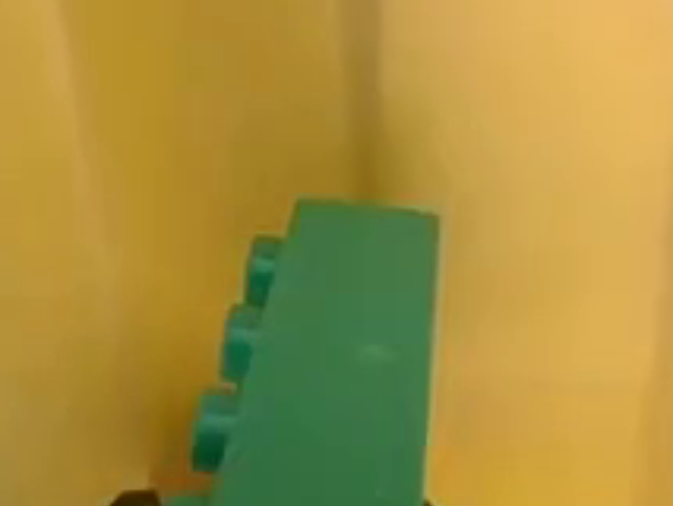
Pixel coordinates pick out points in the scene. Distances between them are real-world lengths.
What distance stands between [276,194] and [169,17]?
30 millimetres

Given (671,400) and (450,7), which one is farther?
(671,400)

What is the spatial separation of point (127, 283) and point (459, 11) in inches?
2.54

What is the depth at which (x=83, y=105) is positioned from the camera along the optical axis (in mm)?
149

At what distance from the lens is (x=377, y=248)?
128 millimetres

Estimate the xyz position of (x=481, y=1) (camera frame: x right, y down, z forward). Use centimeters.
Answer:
(1.8, -3.1, 13.9)

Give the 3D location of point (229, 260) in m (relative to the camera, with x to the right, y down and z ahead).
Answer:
(-0.017, 0.001, 0.160)

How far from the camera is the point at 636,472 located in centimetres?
17.2

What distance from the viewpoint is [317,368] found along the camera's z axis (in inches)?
4.25

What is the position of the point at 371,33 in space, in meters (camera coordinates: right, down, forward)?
(0.004, -0.028, 0.141)

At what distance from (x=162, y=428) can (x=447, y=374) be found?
0.163 feet

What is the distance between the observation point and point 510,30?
0.14 metres

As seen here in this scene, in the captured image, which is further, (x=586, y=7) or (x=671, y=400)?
(x=671, y=400)

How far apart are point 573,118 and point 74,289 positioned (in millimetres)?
77

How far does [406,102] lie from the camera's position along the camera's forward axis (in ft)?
0.48

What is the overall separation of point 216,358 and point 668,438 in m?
0.07

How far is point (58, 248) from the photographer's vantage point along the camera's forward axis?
15.6 centimetres

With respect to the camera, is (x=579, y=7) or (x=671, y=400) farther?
(x=671, y=400)

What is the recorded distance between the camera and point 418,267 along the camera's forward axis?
12.6cm

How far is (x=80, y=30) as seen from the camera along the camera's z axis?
5.67 inches

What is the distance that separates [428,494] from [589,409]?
0.03 m
